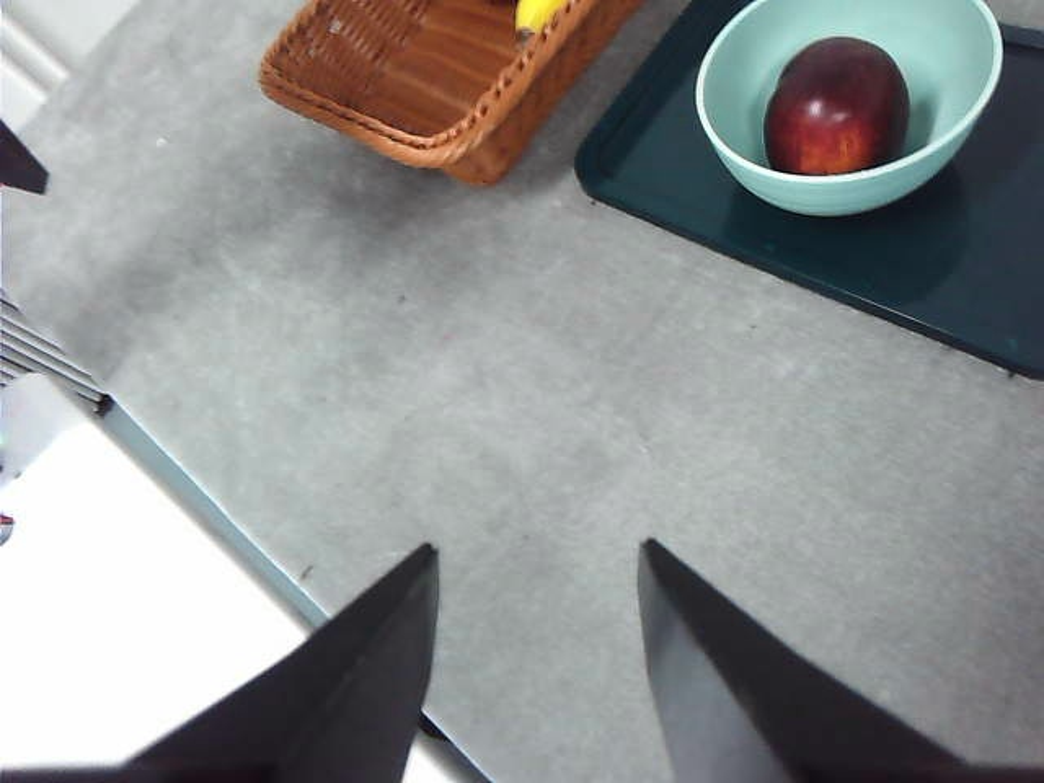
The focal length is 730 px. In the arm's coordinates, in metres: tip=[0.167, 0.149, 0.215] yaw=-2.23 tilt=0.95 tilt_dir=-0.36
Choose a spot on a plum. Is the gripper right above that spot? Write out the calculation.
Plum: pixel (836, 106)
Where the gripper would land: (728, 704)
Offset right in the image ≈ 0.080 m
Offset up in the image ≈ 0.216 m
Image right, in the arm's axes = (cos(yaw), sin(yaw)) = (cos(-2.23), sin(-2.23)) = (-0.612, -0.790)
Image up, in the arm's axes = (-sin(yaw), cos(yaw)) = (0.790, -0.612)
Move = offset right * image right + offset up * image up = 0.080 * (-0.612, -0.790) + 0.216 * (0.790, -0.612) = (0.122, -0.195) m
Goal = tip + move = (0.167, 0.149) + (0.122, -0.195) = (0.289, -0.046) m
Distance to move = sqrt(0.122^2 + (-0.195)^2) = 0.230 m
Lined up (within 0.02 m)? 0.230 >= 0.02, so no
